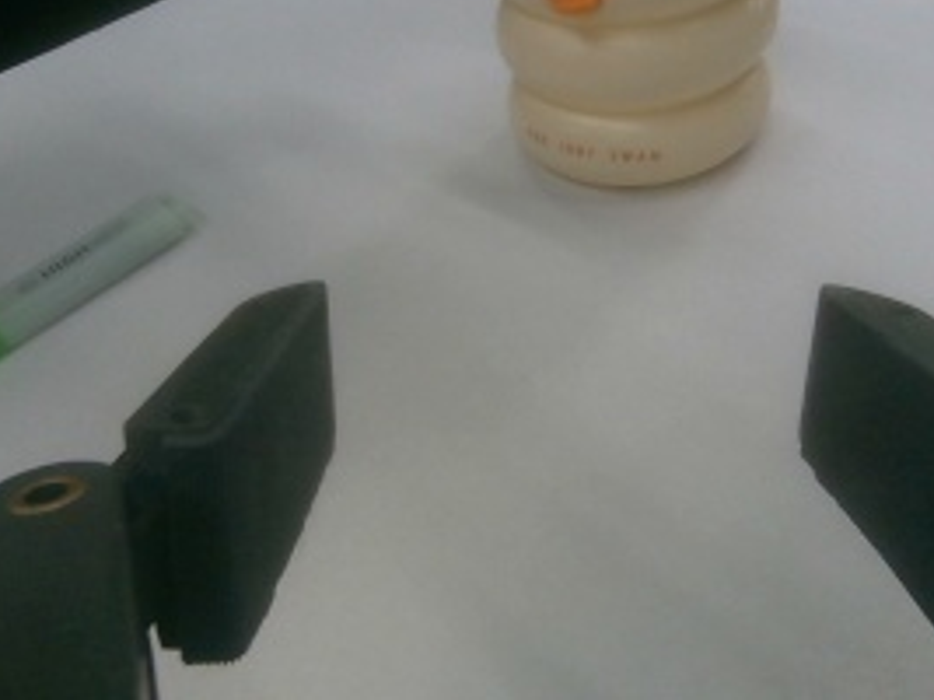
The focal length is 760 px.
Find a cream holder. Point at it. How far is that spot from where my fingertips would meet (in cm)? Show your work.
Where the fingertips would meet: pixel (559, 324), depth: about 11.2 cm
Cream holder: pixel (638, 22), depth: about 24.1 cm
Forward = object depth - fingertip depth = 24.1 - 11.2 = 12.9 cm
Right of the fingertips: about 3.5 cm
Down from the fingertips: about -8.8 cm
Total distance = sqrt(forward^2 + right^2 + down^2) = sqrt(12.9^2 + 3.5^2 + (-8.8)^2) = 16.0 cm
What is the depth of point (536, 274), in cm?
26.3
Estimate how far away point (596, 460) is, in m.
0.205
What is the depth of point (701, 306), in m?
0.241
